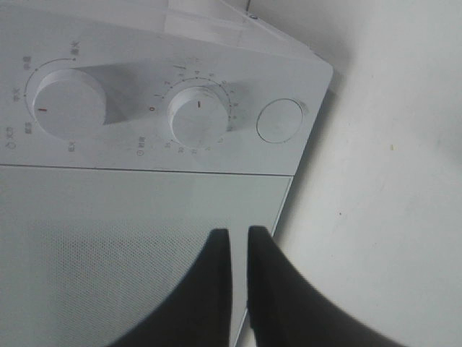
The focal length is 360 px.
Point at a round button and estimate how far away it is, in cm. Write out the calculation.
Position in the image: (281, 120)
Edges: (262, 138), (297, 103)
Span in the image = √((297 − 262)² + (138 − 103)²) = 49 px
Actual span ≈ 3.5 cm
Distance = focal length × actual span / span in the image = 360 × 3.5 / 49 = 25.7 cm
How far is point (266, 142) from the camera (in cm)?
26.5
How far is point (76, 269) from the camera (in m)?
0.28
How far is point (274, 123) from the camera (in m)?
0.26
